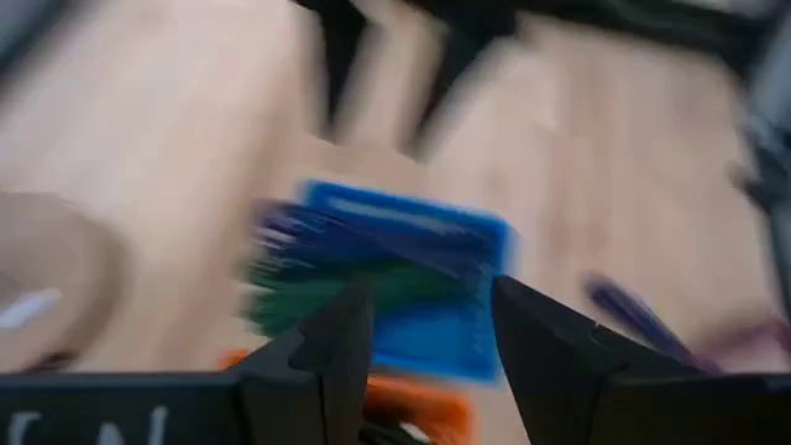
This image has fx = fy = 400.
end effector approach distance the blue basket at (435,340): 162 mm
